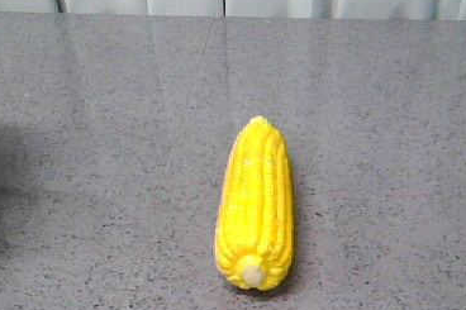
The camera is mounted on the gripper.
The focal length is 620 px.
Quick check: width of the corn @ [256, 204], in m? 0.052 m.
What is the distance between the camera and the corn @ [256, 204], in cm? 39.1 cm.
